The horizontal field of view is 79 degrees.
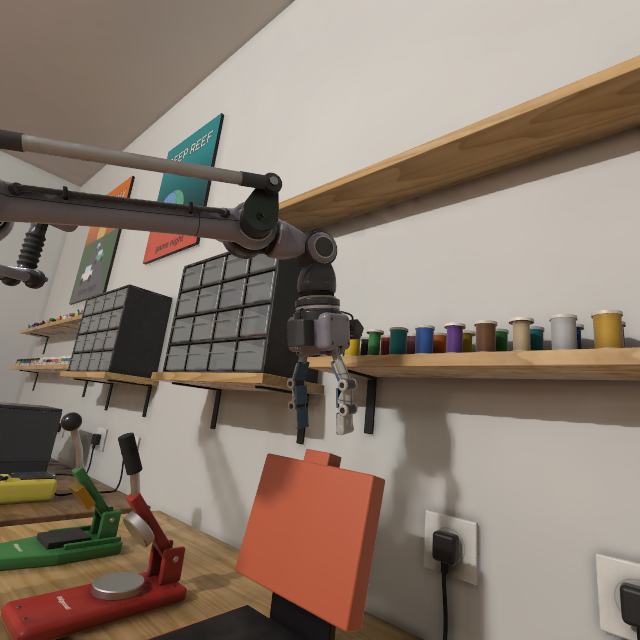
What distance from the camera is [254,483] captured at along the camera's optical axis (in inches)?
36.22

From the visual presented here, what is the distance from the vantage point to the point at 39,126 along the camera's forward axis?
2.223m

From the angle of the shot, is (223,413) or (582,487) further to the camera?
(223,413)

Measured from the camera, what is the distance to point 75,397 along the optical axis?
1829 millimetres

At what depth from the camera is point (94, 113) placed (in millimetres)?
2073

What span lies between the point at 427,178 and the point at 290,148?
574 millimetres

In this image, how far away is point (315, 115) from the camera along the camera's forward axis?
44.77 inches

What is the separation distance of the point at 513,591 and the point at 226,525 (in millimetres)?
653

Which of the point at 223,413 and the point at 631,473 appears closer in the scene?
the point at 631,473

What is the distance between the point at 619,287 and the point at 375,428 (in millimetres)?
451

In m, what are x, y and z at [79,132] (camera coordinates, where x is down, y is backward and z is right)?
(-1.080, -2.237, -1.385)

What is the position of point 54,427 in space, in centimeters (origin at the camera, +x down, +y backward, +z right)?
(39.8, -143.7, -98.2)

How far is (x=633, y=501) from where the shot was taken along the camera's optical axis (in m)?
0.483

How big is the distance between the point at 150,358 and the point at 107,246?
3.313 ft

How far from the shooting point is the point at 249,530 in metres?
0.535

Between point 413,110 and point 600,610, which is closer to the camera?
point 600,610

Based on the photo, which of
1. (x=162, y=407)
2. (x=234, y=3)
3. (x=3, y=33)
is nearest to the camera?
(x=162, y=407)

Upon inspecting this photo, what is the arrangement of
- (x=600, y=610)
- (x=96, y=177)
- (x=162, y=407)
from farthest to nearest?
(x=96, y=177) > (x=162, y=407) > (x=600, y=610)

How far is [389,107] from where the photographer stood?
3.096ft

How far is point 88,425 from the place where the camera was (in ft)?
5.401

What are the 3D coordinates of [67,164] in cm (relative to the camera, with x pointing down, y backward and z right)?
(-102.7, -256.6, -166.8)

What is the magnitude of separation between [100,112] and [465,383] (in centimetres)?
232.9

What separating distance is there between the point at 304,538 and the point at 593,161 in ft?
2.296
